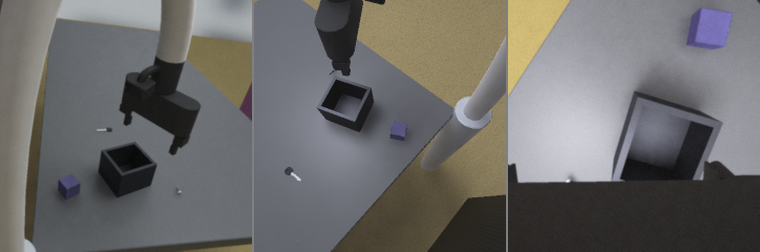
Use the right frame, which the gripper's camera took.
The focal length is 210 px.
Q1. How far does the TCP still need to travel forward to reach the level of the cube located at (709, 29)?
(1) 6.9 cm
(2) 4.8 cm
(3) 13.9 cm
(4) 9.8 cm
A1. 3

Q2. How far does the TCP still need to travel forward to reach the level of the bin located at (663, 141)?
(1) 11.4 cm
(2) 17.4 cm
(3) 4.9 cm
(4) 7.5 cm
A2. 2

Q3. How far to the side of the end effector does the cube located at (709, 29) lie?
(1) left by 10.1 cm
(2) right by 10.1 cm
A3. 2

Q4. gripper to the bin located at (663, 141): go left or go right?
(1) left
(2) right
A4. 2

